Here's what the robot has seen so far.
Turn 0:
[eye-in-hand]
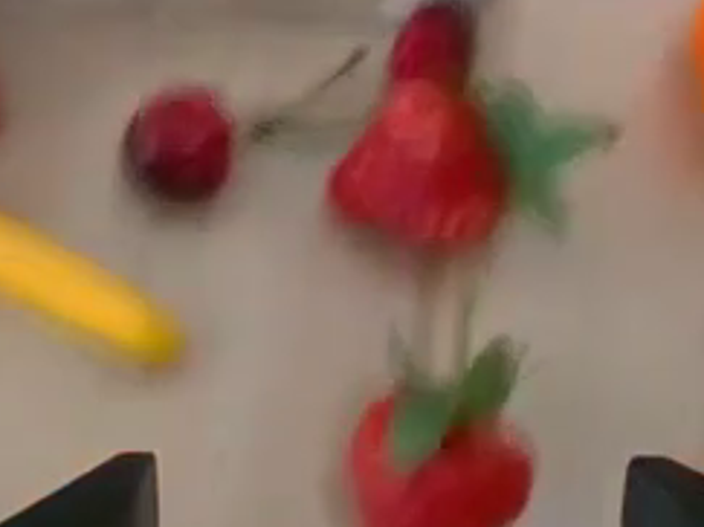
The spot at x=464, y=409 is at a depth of 165 millimetres.
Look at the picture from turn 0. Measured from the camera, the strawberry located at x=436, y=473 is 157 millimetres away.
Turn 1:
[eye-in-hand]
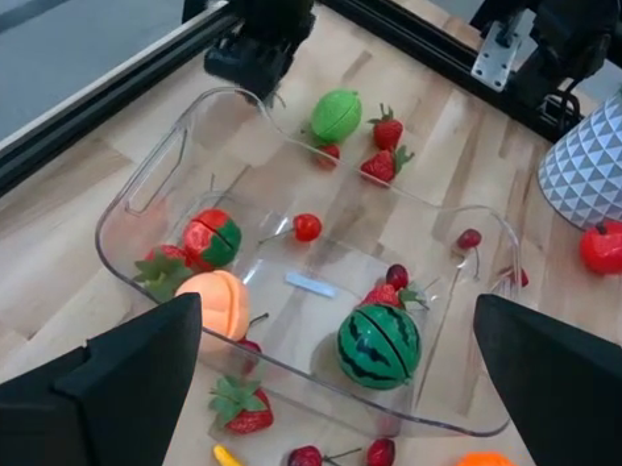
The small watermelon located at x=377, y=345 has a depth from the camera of 288 millimetres.
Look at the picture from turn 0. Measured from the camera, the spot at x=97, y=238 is 186 millimetres away.
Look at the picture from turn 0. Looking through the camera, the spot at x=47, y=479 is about 167 millimetres away.
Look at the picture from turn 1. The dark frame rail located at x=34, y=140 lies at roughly 341 millimetres from the camera.
